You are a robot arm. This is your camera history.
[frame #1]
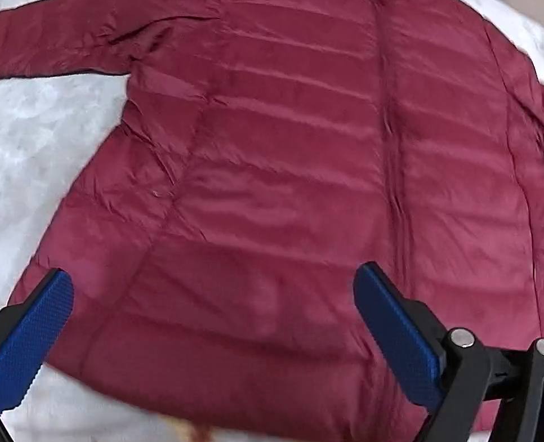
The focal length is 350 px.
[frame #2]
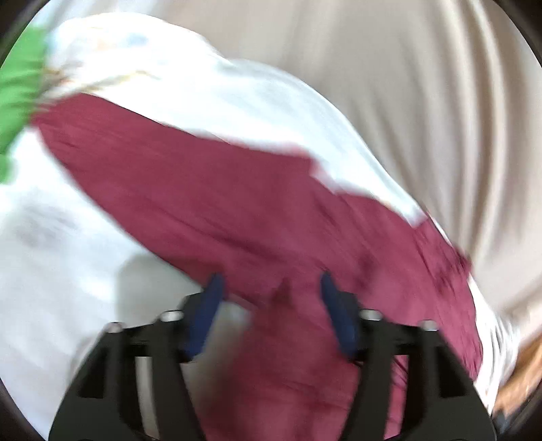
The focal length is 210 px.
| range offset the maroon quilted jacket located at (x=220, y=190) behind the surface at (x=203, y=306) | 13.5 centimeters |
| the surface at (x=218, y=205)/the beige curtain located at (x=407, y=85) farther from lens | the beige curtain located at (x=407, y=85) |
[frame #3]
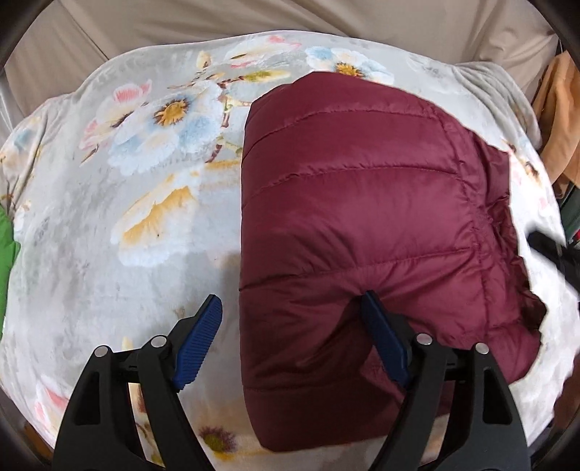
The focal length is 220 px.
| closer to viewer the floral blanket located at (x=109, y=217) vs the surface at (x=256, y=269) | the surface at (x=256, y=269) |
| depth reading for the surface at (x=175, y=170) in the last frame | 25.1 centimeters |
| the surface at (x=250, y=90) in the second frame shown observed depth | 34.4 centimeters |
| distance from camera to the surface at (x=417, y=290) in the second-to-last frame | 26.2 centimeters |
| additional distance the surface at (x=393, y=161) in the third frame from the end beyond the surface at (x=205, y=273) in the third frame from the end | 7.8 centimeters |
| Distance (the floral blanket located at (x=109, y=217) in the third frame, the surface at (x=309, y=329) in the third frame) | 28.3 centimeters |
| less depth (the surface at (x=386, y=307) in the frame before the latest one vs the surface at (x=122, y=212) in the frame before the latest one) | the surface at (x=122, y=212) in the frame before the latest one |
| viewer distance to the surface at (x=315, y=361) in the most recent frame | 10.4 centimeters |
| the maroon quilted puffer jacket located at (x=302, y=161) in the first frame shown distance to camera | 29.7 centimeters |
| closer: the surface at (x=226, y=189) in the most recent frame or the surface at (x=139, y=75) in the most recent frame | the surface at (x=226, y=189) in the most recent frame |
